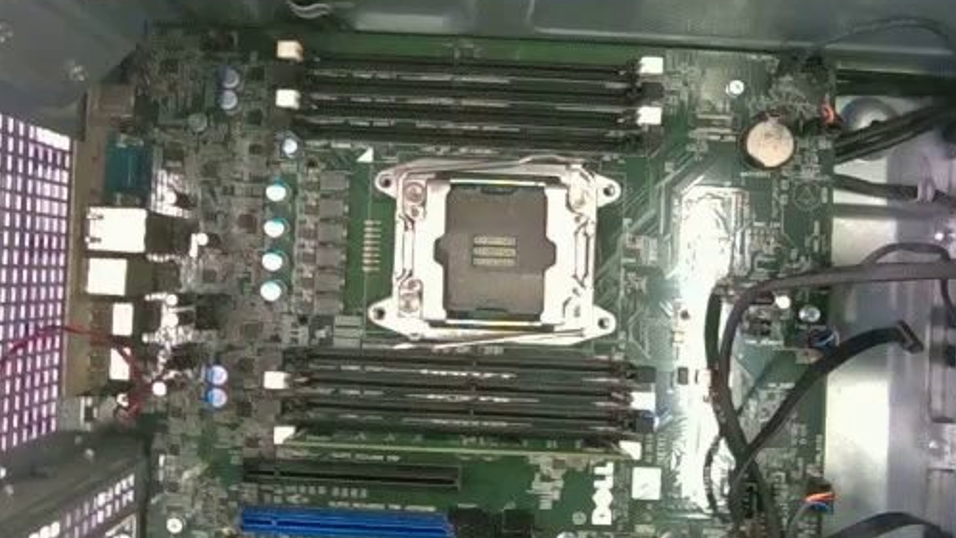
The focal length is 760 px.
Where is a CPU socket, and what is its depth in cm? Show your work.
Location: (493, 238)
Opposite edges: (394, 250), (593, 254)
Size in pixels = sqrt((593 - 394)^2 + (254 - 250)^2) = 199 px
Actual size ≈ 8.4 cm
Depth = focal length * actual size / size in pixels = 760 * 8.4 / 199 = 32.1 cm
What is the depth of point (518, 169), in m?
0.32
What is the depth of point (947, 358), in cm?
33.0
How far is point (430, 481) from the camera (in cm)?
31.7
